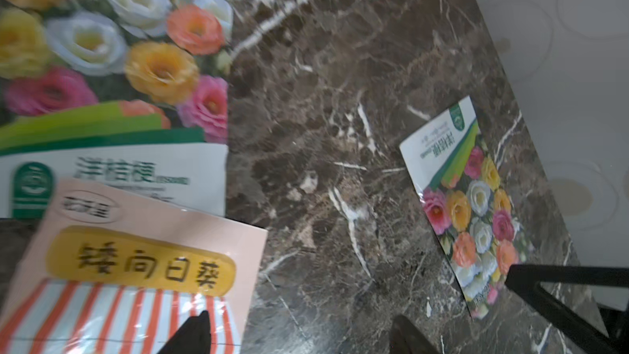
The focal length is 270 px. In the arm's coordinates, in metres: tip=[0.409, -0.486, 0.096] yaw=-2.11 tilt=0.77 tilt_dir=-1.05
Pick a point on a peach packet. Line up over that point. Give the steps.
Peach packet: at (133, 271)
Spot straight below the gripper: (244, 289)
Offset right in the image ≈ -0.060 m
Offset up in the image ≈ 0.014 m
Image right, in the arm's axes = (cos(yaw), sin(yaw)) = (cos(-2.11), sin(-2.11)) = (-0.513, -0.858)
Image up, in the arm's axes = (-sin(yaw), cos(yaw)) = (0.858, -0.513)
Move = offset right × image right + offset up × image up = -0.060 × (-0.513, -0.858) + 0.014 × (0.858, -0.513) = (0.043, 0.044) m
Target = tip + move = (0.409, -0.486) + (0.043, 0.044) = (0.452, -0.442) m
Distance to move = √(0.043² + 0.044²) = 0.062 m
Already lined up (within 0.02 m)? 0.062 ≥ 0.02, so no
